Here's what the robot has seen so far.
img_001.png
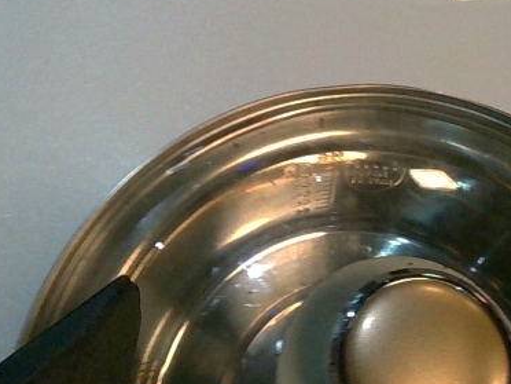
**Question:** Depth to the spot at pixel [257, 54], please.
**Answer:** 443 mm.

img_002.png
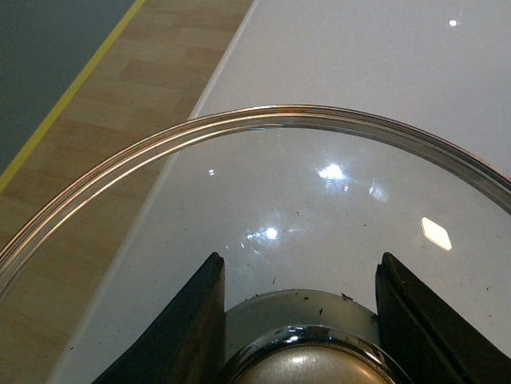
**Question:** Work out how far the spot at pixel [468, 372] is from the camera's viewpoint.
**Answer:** 61 mm.

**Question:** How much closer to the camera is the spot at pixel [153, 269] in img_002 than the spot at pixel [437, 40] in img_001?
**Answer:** 137 mm.

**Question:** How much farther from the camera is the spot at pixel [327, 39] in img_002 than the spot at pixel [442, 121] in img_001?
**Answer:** 209 mm.

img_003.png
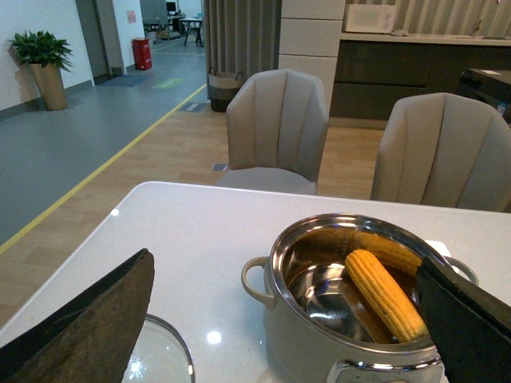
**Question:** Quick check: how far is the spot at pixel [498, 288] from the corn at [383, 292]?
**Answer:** 294 mm.

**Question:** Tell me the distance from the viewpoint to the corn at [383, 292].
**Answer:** 432 mm.

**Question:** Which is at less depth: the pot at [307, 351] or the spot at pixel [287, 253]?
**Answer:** The pot at [307, 351].

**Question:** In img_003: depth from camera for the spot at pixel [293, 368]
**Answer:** 385 mm.

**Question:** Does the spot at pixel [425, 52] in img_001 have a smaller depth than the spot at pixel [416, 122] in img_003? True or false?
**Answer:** True.

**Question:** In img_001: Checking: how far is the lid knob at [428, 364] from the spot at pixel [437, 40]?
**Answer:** 382 mm.

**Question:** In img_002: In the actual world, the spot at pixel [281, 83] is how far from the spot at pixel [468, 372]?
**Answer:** 385 mm.

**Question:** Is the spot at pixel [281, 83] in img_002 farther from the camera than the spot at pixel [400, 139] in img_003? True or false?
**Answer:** False.

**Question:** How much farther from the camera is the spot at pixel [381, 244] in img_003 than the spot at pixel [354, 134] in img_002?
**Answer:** 312 mm.

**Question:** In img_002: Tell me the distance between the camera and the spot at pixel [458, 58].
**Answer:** 398 mm.

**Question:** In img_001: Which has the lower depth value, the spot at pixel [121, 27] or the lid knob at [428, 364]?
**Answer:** The lid knob at [428, 364].

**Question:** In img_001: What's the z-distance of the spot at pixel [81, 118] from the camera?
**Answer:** 416 mm.

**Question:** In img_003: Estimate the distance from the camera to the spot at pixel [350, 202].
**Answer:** 821 mm.

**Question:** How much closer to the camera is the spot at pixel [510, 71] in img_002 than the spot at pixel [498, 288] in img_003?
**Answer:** 188 mm.

